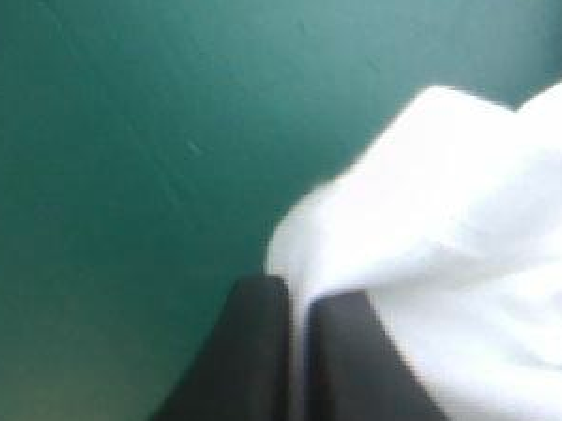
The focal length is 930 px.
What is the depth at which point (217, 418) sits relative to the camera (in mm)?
86

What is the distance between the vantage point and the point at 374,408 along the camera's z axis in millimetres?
87

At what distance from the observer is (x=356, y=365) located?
95 millimetres

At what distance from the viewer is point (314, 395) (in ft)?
0.336

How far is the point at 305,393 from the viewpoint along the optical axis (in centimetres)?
11.2

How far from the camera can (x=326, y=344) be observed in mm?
99
